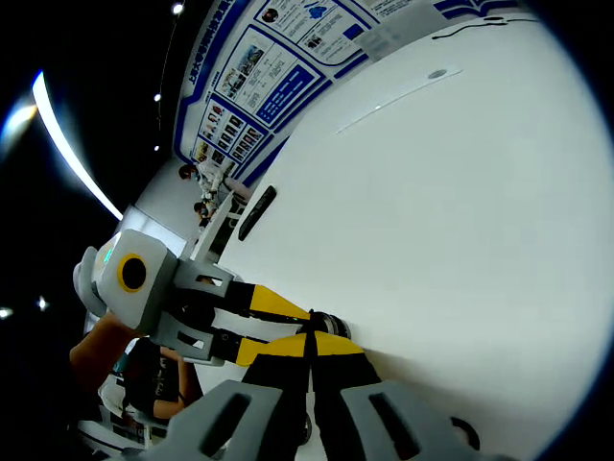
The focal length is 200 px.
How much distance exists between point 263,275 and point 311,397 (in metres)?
0.199

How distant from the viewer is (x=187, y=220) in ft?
11.802

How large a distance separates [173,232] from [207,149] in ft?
5.888

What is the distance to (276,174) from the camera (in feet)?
1.989

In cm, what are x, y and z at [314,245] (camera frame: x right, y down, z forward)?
(0.4, 0.8, 23.1)

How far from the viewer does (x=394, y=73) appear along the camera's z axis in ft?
1.155

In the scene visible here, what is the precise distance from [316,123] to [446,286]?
0.663 meters

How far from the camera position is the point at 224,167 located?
3.403m

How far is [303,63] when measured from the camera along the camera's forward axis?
4.814 feet

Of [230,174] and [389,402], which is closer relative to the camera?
[389,402]

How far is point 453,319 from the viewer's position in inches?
3.29

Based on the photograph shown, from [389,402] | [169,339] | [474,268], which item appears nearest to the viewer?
[389,402]

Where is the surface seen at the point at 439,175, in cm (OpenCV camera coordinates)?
(10.6, -5.2, 13.8)

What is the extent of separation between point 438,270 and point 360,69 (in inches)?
82.74

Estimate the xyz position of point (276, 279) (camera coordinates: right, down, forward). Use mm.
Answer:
(-44, 54, 255)

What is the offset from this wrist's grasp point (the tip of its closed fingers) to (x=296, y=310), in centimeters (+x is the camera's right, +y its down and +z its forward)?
(-1.4, -1.0, 1.2)

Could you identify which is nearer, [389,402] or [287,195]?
[389,402]

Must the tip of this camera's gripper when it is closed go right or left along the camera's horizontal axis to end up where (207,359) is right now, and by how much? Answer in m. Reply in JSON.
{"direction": "left", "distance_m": 0.079}

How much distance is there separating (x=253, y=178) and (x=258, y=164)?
0.405 meters

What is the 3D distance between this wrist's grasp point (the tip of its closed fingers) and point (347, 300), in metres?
0.038

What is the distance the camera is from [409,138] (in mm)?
193

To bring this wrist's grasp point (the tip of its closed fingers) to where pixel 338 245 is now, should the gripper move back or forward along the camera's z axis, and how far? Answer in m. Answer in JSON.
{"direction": "forward", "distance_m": 0.072}

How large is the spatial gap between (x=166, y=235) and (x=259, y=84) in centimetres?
327.1

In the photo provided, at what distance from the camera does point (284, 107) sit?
6.645 feet

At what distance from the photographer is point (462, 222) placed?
10.6 cm

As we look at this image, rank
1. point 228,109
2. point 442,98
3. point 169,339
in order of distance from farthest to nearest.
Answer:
point 228,109
point 442,98
point 169,339

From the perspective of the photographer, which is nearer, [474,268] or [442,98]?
[474,268]
